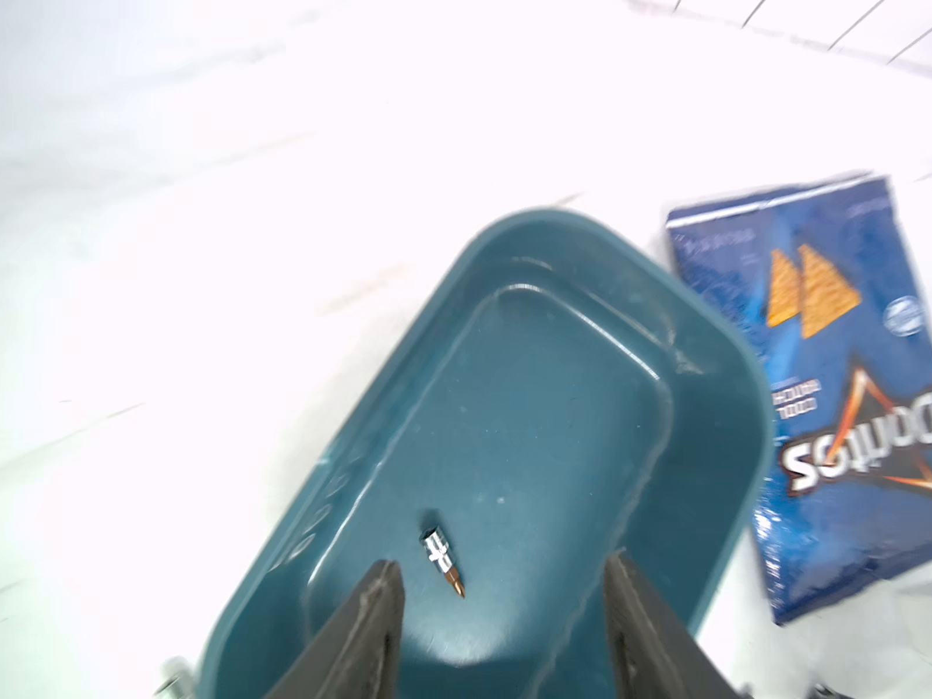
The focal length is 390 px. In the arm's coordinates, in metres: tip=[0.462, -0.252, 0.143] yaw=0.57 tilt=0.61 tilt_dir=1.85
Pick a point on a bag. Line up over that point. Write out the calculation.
Bag: pixel (858, 388)
Going straight down, the gripper lands at: (440, 475)
Error right in the image ≈ 0.252 m
Error up in the image ≈ 0.043 m
Image right, in the arm's axes = (cos(yaw), sin(yaw)) = (cos(0.57), sin(0.57)) = (0.842, 0.540)
Image up, in the arm's axes = (-sin(yaw), cos(yaw)) = (-0.540, 0.842)
Move = error right * image right + error up * image up = 0.252 * (0.842, 0.540) + 0.043 * (-0.540, 0.842) = (0.189, 0.172) m
Goal = tip + move = (0.462, -0.252) + (0.189, 0.172) = (0.651, -0.080) m
Distance to move = sqrt(0.189^2 + 0.172^2) = 0.256 m
Already lined up (within 0.02 m)? 0.256 >= 0.02, so no
